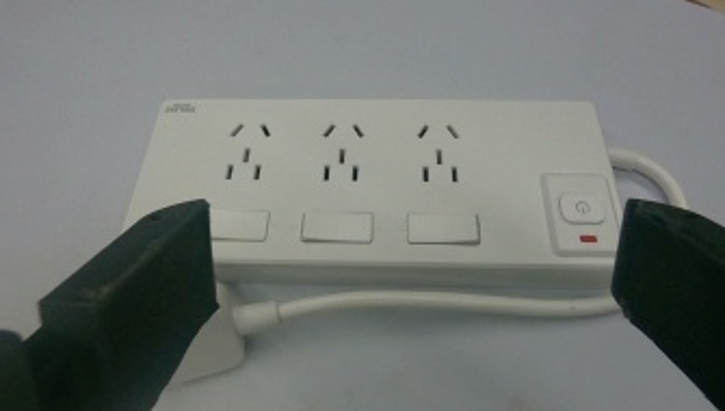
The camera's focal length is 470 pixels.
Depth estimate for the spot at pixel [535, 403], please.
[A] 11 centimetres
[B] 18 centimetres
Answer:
B
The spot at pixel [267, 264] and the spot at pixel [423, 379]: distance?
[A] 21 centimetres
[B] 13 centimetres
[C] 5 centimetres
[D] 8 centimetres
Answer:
D
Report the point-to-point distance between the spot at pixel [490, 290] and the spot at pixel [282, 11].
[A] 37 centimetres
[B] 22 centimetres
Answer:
B
